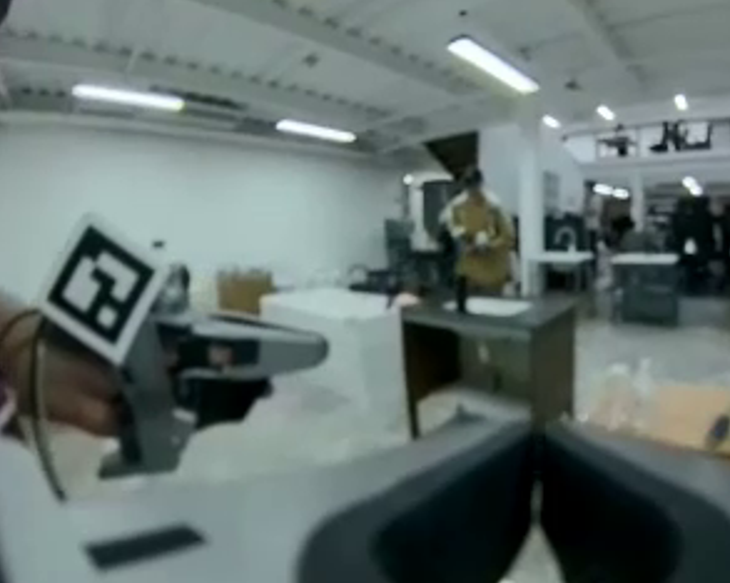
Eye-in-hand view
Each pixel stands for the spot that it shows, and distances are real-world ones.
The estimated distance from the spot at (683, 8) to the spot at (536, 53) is 1.49 m.
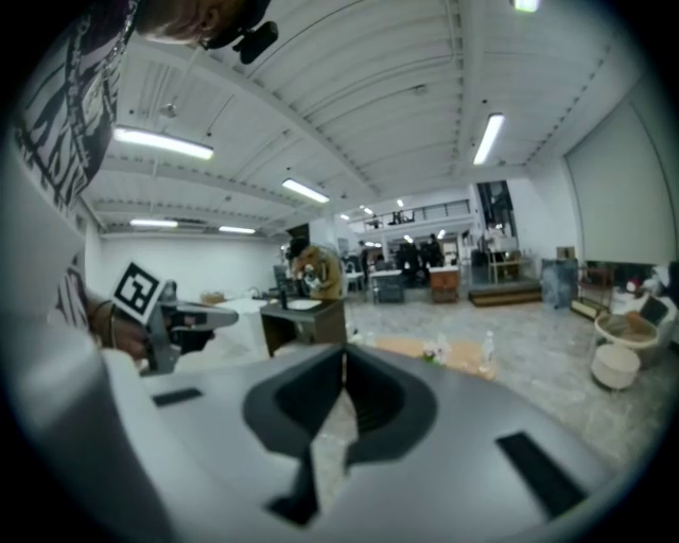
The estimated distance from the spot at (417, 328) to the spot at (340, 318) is 1.46 m.
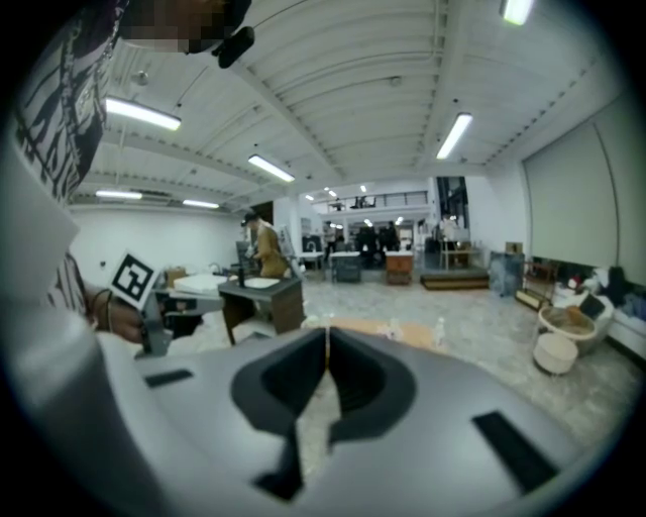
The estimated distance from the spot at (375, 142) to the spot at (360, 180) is 1.33 m.
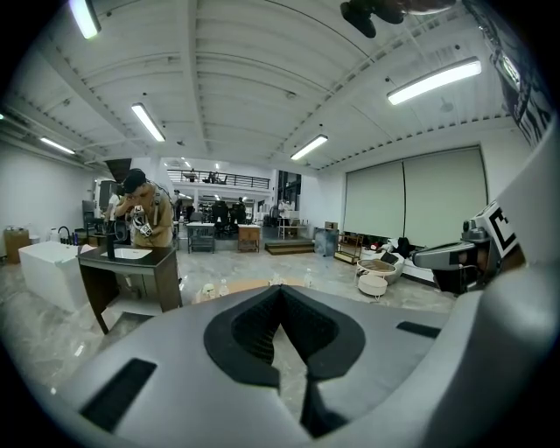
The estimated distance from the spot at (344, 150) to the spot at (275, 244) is 3.36 m.
